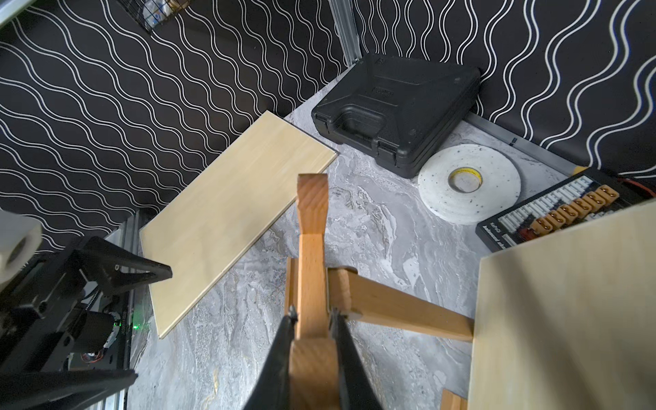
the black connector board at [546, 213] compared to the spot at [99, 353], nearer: black connector board at [546, 213]
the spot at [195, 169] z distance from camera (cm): 63.6
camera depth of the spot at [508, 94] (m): 0.336
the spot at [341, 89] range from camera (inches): 17.5
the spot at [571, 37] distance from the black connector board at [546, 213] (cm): 18.1
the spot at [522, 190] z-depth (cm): 29.6
